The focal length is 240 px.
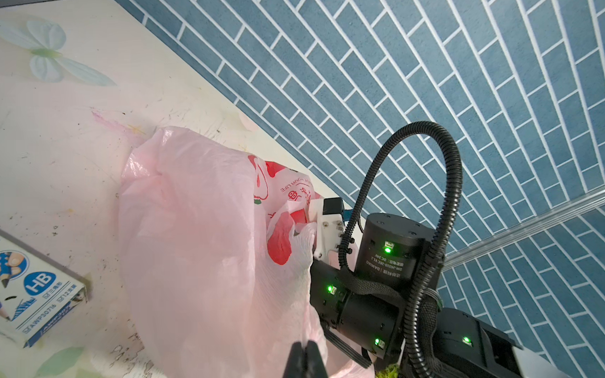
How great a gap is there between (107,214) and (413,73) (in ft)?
1.92

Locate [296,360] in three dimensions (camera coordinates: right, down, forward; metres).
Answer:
(-0.002, 0.055, 0.078)

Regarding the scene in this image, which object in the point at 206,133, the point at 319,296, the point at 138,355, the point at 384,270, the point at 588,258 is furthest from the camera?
the point at 588,258

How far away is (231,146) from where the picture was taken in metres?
0.48

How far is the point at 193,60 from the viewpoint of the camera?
0.55 meters

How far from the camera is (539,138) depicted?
59.5cm

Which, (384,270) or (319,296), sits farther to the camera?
(319,296)

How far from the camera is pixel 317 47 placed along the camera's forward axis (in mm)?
520

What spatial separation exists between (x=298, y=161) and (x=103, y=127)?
40.9 centimetres

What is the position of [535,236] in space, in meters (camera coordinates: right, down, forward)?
(0.752, 0.145, 0.757)

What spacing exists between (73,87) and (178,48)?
0.898ft

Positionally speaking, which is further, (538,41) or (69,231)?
(538,41)

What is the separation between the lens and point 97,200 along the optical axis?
262mm

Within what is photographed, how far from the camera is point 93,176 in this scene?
0.27 m

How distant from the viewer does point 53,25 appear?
35.1 centimetres

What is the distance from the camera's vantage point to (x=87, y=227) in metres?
0.24

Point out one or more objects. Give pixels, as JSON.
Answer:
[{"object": "bag", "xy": [199, 238]}]

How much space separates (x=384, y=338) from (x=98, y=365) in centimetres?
23.4
